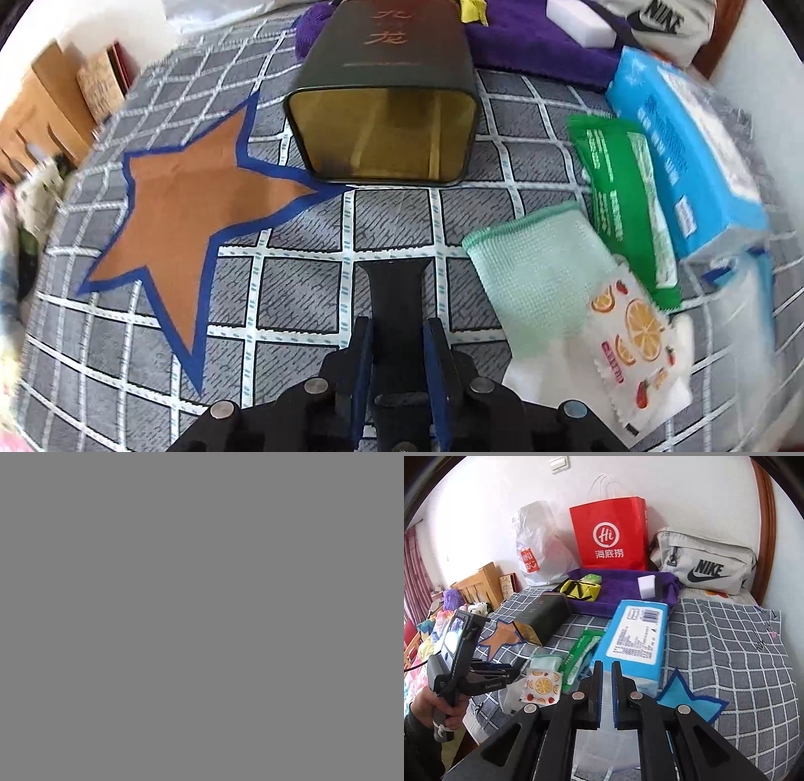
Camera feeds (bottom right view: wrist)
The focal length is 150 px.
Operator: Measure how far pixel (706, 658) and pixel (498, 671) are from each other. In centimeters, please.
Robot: Straight line: 35.0 cm.
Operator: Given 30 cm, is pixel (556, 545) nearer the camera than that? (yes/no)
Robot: no
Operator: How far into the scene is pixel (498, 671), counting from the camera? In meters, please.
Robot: Looks like 0.200 m.
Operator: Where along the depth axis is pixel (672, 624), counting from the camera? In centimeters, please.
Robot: Somewhere near 30.3 cm.
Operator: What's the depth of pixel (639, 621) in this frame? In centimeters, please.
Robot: Looks like 23.9 cm.
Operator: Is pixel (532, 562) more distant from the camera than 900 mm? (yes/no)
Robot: no
